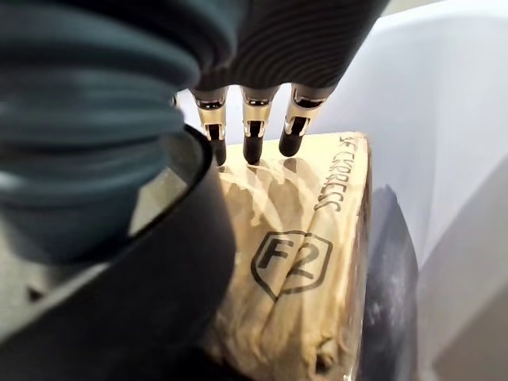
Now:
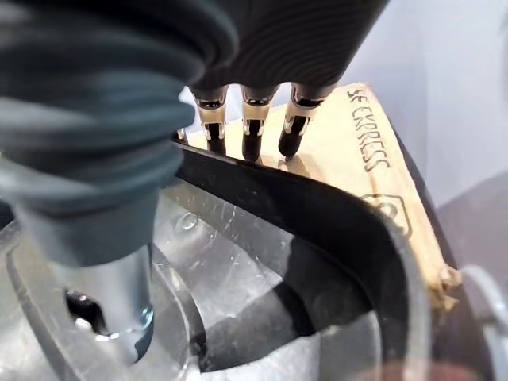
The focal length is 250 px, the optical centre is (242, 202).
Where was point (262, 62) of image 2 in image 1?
on the gripper
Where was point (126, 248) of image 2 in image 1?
on the gripper
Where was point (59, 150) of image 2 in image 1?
on the gripper
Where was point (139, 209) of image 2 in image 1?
on the gripper
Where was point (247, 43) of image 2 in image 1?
on the gripper
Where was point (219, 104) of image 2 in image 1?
on the gripper
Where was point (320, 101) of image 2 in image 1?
on the gripper
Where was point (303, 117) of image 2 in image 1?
on the gripper
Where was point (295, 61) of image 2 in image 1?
on the gripper
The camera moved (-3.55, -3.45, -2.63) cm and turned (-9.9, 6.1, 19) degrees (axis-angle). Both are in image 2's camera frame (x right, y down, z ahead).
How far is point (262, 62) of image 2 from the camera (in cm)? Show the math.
In image 1: it moves with the camera, so can't triangulate
Depth by eye ≈ 7.9 cm
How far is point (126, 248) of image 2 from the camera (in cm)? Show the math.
In image 1: it moves with the camera, so can't triangulate
Depth by eye ≈ 6.7 cm
